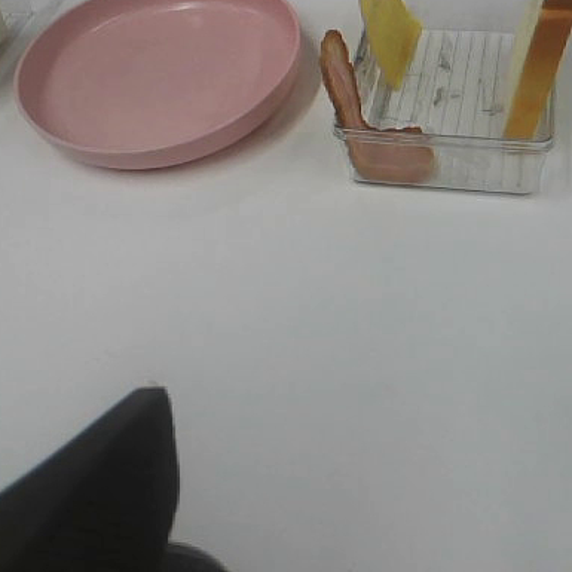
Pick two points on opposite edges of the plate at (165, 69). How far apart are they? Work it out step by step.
Actual size ≈ 19.9 cm
Edges: (20, 107), (299, 37)
Size in pixels = √((299 − 20)² + (107 − 37)²) = 288 px
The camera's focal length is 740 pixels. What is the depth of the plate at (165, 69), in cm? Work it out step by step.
Distance = focal length × actual size ÷ size in pixels = 740 × 19.9 ÷ 288 = 51.1 cm
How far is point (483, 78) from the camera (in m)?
0.546
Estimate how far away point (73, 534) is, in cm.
8.4
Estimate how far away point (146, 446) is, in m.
0.105
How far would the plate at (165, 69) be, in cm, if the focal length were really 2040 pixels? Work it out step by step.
Distance = focal length × actual size ÷ size in pixels = 2040 × 19.9 ÷ 288 = 141.0 cm
